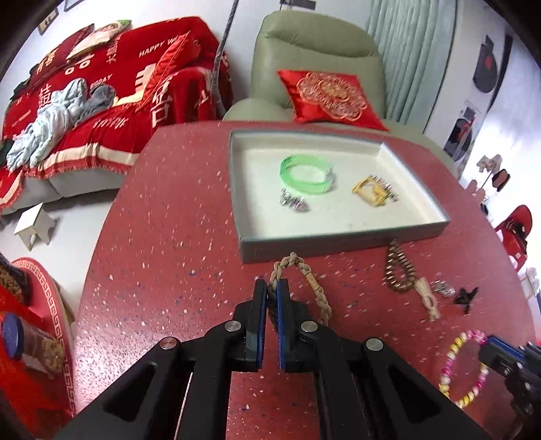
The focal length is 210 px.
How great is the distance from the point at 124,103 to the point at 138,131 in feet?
1.60

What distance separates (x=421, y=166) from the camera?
0.32 meters

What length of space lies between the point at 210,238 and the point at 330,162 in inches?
7.27

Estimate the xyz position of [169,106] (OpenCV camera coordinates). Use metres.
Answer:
(-0.336, -0.406, 0.528)

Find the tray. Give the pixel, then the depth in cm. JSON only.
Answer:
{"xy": [338, 242], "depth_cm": 15.7}

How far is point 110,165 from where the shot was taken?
0.61 m

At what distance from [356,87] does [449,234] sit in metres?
0.80

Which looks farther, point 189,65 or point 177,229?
point 189,65

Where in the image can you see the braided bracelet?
(306, 281)

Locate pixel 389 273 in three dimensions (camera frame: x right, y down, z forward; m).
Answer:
(0.099, 0.036, 0.156)

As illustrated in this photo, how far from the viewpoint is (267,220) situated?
0.18 m

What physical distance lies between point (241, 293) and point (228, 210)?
82 millimetres

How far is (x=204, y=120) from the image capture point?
59.2 centimetres

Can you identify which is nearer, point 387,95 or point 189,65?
point 189,65

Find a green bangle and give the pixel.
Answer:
(306, 173)

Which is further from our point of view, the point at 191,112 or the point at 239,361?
the point at 191,112

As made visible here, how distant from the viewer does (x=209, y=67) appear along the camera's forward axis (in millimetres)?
708

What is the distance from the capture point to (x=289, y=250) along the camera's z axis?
15.2 cm

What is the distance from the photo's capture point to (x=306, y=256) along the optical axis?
0.16 m

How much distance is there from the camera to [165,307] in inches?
4.85

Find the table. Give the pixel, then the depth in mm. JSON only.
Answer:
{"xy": [169, 237], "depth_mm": 161}
